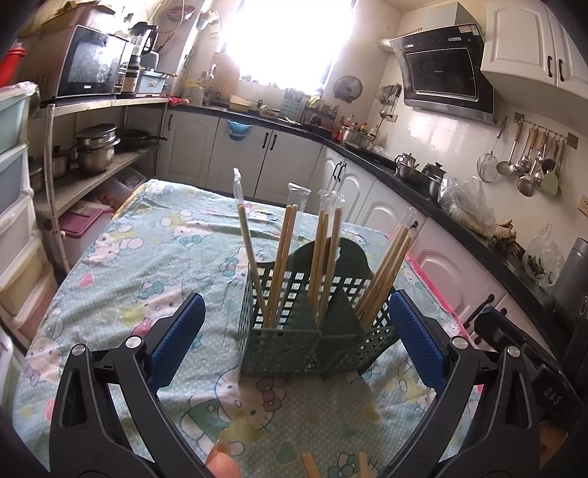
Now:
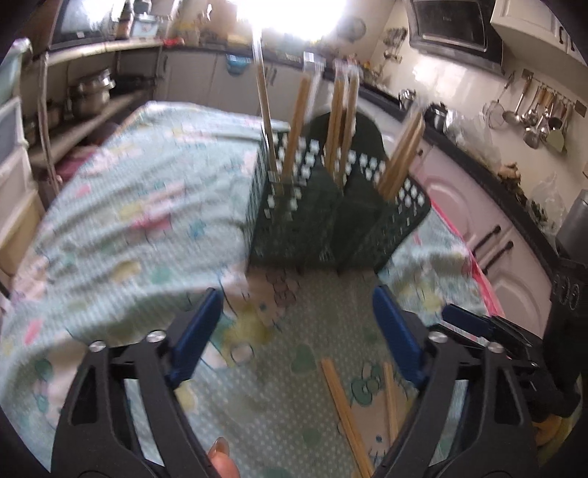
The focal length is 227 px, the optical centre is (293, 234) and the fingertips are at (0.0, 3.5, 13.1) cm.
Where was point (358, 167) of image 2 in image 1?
[342, 287]
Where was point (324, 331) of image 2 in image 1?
[306, 430]
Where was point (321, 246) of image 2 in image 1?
[306, 362]
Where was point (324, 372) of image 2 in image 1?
[304, 463]
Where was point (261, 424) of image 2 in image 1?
out of view
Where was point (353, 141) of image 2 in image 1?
[337, 265]
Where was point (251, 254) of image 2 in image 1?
[242, 367]
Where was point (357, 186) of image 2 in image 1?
[339, 308]
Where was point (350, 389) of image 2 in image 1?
[326, 474]
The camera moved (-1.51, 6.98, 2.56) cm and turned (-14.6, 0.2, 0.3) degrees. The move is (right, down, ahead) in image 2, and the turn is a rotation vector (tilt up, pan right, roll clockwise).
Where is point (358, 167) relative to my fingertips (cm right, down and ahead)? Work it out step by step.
Same point in image 1: (342, 287)
Lens distortion: too large to triangulate
Depth by eye ~ 23.7 cm
Right of the camera ~ 7.2 cm
Down from the camera ~ -7.4 cm
Offset = (right, down, depth) - fingertips = (7.2, -7.4, 23.7) - (0.0, 3.5, 13.1) = (7.2, -10.9, 10.6) cm
Between the fingers? no
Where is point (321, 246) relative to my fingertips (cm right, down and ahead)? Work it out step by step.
Same point in image 1: (306, 362)
Lens distortion: too large to triangulate
Depth by eye ~ 22.4 cm
Right of the camera = (x - centre x) * depth / focal length = (321 - 293) * 22.4 / 227 = 2.8 cm
Down from the camera = (y - centre y) * depth / focal length = (246 - 234) * 22.4 / 227 = 1.2 cm
Offset = (right, down, depth) - fingertips = (2.8, 1.2, 22.4) - (0.0, 3.5, 13.1) = (2.8, -2.3, 9.3) cm
Between the fingers? no
